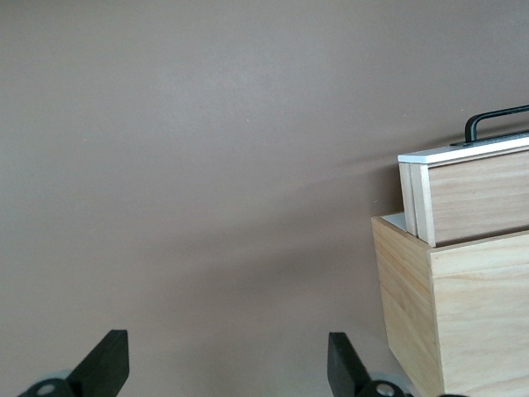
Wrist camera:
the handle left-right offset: 10.9 inches to the right.
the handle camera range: 16.1 inches.
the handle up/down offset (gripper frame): 5.7 inches up.
